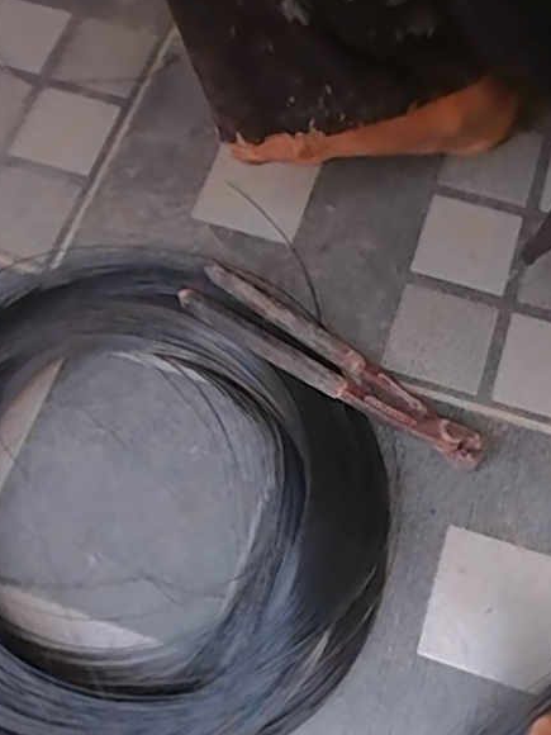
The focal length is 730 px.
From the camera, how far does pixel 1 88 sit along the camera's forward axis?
0.617 metres

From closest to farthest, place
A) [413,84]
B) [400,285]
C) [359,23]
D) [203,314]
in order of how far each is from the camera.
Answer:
[359,23]
[413,84]
[203,314]
[400,285]

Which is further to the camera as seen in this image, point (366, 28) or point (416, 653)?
point (416, 653)

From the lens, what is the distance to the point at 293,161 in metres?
0.576

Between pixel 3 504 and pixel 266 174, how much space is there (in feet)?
1.017

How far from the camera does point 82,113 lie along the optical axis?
23.75 inches

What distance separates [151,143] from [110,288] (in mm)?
151

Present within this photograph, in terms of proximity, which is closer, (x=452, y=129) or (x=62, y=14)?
(x=452, y=129)

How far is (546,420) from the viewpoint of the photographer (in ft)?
1.632

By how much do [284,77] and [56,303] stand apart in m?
0.219

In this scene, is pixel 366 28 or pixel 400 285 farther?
pixel 400 285

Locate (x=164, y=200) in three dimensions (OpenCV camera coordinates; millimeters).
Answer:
(-86, -131, 578)

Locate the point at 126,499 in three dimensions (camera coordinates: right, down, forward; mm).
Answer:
(-100, 89, 501)

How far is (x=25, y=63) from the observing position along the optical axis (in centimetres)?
62.3

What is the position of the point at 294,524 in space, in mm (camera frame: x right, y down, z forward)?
(12, 93, 438)

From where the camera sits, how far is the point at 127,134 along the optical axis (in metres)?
0.601

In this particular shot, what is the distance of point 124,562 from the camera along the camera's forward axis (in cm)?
48.7

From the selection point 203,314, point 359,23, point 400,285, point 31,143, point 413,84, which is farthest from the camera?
point 31,143

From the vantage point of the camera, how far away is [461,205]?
22.03 inches

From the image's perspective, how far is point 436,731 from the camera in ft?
1.430

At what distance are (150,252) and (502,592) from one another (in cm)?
34.6

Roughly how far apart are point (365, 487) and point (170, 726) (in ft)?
0.574

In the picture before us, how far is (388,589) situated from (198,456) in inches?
6.08
